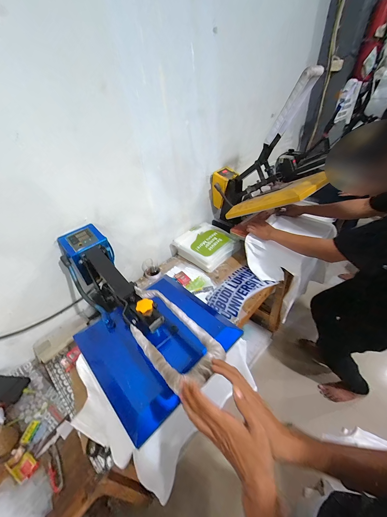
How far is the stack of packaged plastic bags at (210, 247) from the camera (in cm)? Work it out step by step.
Edges: (187, 261), (223, 230)
Actual size: about 25.7 cm
Size in pixels = sqrt((223 - 187)^2 + (261 - 230)^2) = 48 px
Focal length: about 210 px
Depth = focal length * actual size / size in pixels = 210 * 25.7 / 48 = 112.4 cm
